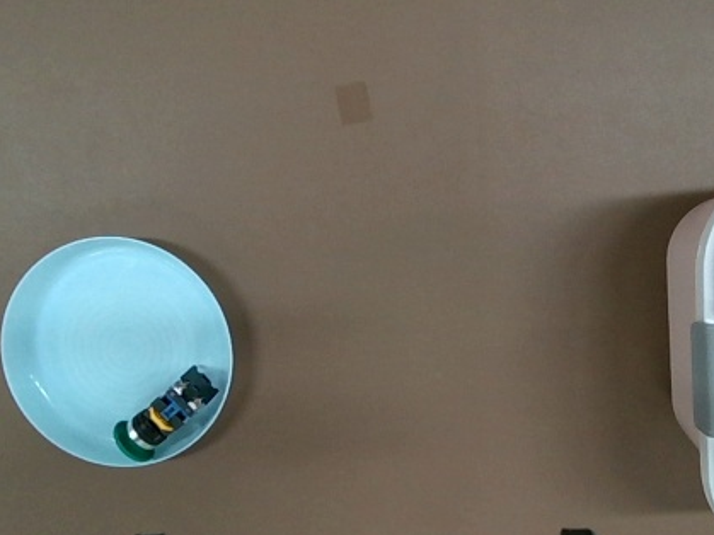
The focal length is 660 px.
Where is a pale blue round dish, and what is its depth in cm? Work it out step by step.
Position in the image: (108, 319)
Edges: (32, 267), (201, 436)
Span in pixels = √((201 − 32)² + (436 − 267)²) = 239 px
Real span ≈ 18.7 cm
Distance from the camera = focal length × real span / span in pixels = 660 × 18.7 / 239 = 51.6 cm
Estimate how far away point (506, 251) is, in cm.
51.4
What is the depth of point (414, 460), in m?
0.538
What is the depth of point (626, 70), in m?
0.494
